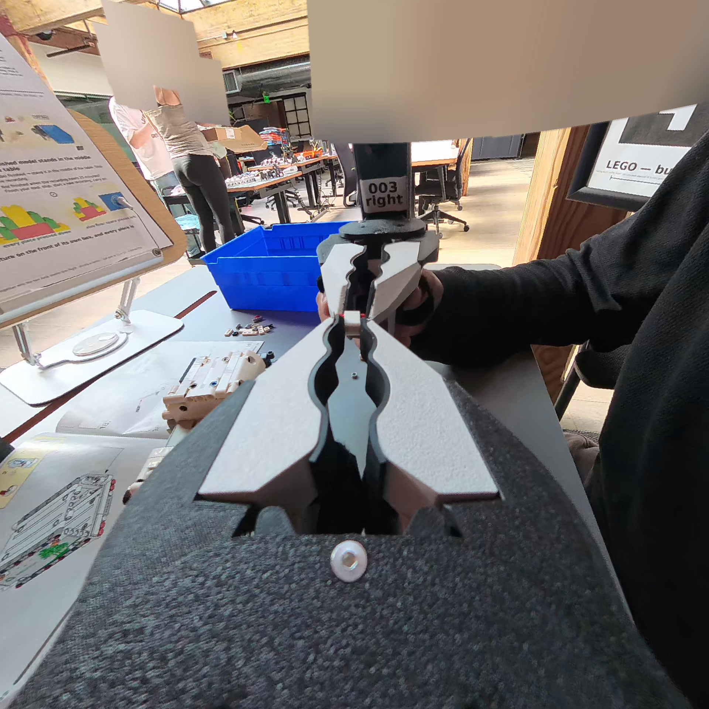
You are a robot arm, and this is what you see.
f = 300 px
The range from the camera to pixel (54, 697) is 0.04 meters.
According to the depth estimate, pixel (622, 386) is 0.26 meters from the camera.
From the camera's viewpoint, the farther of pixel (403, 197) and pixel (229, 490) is pixel (403, 197).
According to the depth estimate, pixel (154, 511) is 0.06 meters from the camera.
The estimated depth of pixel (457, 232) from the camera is 3.28 meters.
